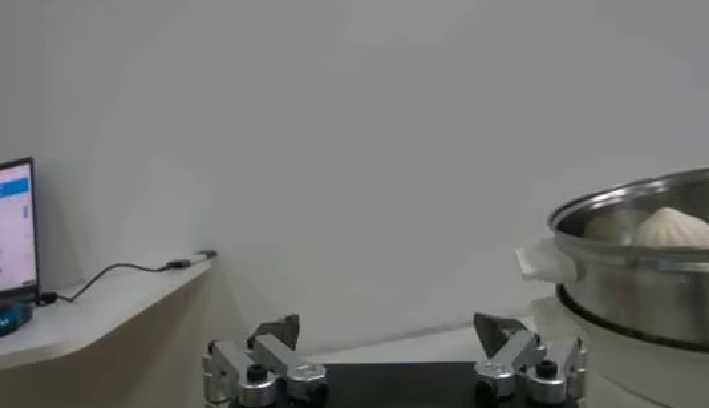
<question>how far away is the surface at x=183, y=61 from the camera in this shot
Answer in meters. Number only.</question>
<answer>0.728</answer>
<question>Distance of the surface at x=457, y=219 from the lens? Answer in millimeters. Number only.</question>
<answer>716</answer>
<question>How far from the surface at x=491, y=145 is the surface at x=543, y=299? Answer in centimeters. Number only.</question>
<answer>32.2</answer>
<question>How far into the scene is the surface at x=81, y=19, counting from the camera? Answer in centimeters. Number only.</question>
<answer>73.8</answer>
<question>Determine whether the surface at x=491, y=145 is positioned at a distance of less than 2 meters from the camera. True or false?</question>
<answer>true</answer>
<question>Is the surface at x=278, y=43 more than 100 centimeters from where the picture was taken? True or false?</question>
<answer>false</answer>
